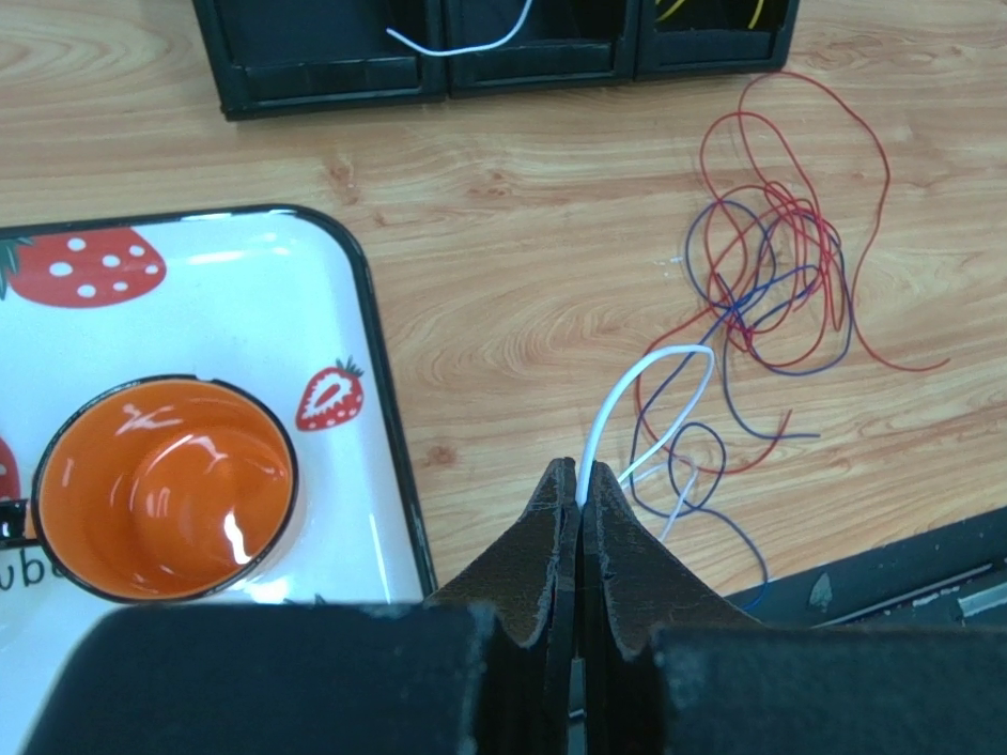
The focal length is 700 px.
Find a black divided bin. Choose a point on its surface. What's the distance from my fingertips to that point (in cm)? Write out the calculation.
Where the fingertips would meet: at (581, 480), depth: about 14.9 cm
Black divided bin: at (288, 35), depth: about 40.8 cm
Ahead = object depth - fingertip depth = 40.8 - 14.9 = 25.9 cm
Right of the fingertips: about -17.5 cm
Down from the fingertips: about -23.0 cm
Straight-line distance = sqrt(ahead^2 + right^2 + down^2) = sqrt(25.9^2 + (-17.5)^2 + (-23.0)^2) = 38.8 cm
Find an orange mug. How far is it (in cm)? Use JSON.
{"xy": [154, 511], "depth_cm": 32.0}
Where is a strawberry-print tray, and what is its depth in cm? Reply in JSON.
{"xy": [45, 313], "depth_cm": 33.7}
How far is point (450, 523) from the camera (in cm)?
37.4
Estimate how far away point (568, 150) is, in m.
0.45
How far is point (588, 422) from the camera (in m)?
0.41
